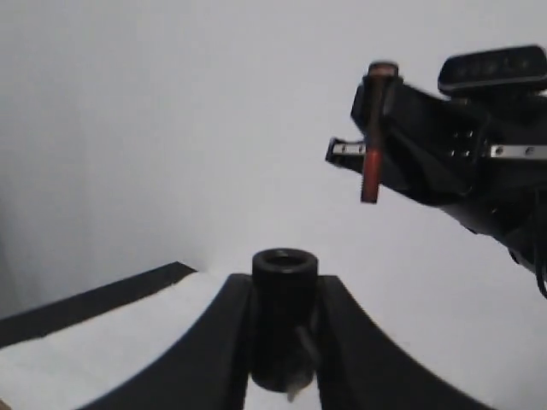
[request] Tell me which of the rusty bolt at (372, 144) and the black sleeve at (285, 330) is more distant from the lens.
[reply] The rusty bolt.
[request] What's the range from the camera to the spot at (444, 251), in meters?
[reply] Approx. 0.635 m.
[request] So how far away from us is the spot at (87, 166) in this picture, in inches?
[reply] Approx. 39.7 in.
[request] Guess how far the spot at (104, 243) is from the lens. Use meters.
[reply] Approx. 1.027 m.
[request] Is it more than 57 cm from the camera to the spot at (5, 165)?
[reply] Yes.
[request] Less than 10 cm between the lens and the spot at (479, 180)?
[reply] No.
